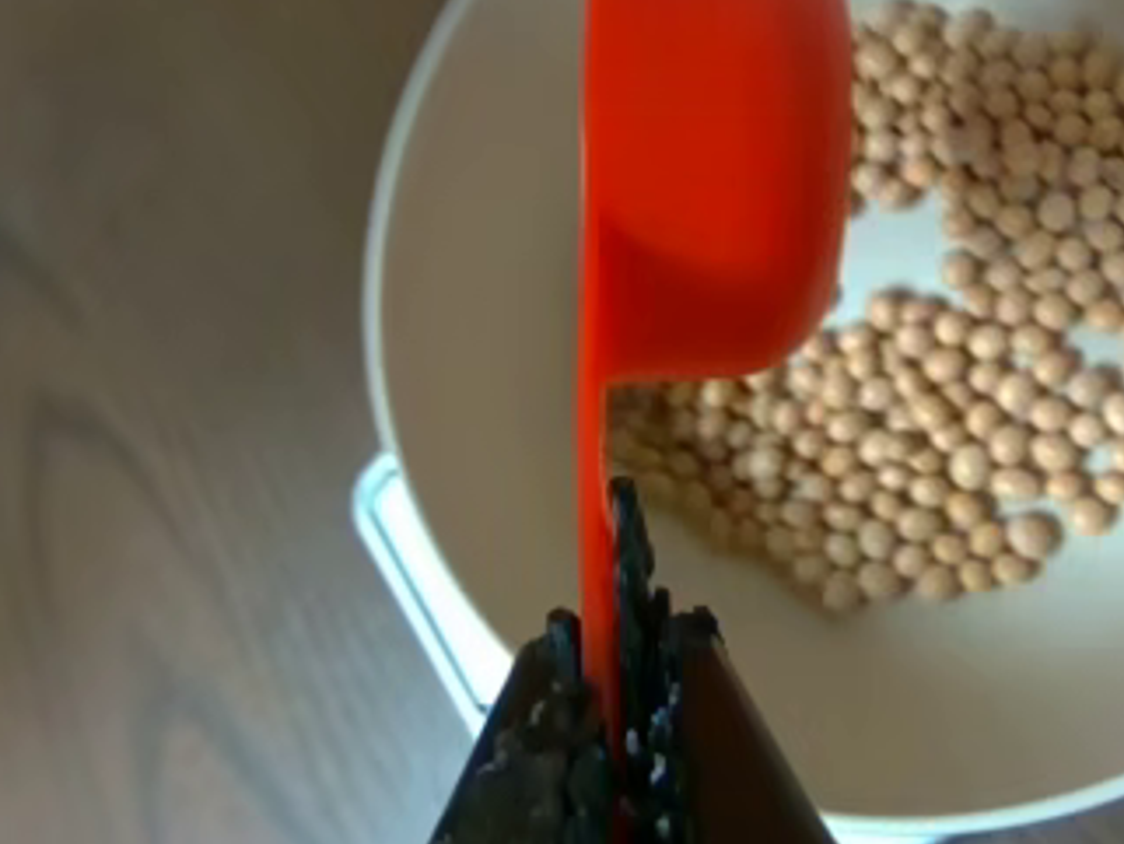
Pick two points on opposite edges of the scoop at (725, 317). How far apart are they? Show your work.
Actual size ≈ 2.4 cm
Endpoints: (583, 316), (817, 319)
Size in pixels = sqrt((817 - 583)^2 + (319 - 316)^2) = 234 px
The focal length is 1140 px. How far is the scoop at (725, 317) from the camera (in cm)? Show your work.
Distance from the camera = focal length * actual size / size in pixels = 1140 * 2.4 / 234 = 11.7 cm
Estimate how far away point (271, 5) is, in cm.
38.0
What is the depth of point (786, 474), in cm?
22.0
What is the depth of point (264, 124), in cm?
37.2
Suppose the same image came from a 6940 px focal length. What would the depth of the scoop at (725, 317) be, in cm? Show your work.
Distance from the camera = focal length * actual size / size in pixels = 6940 * 2.4 / 234 = 71.2 cm
